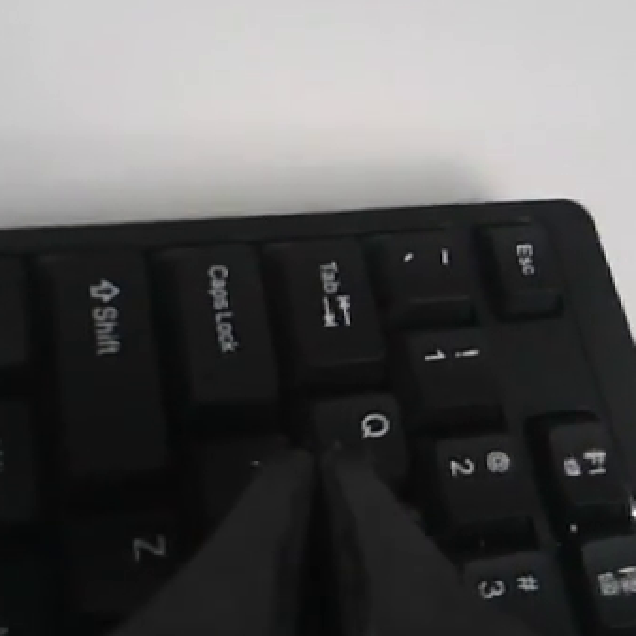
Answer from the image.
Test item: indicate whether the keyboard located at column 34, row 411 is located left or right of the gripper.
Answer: Confirmed: left.
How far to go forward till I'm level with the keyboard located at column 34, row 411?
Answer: Around 23 millimeters to go.
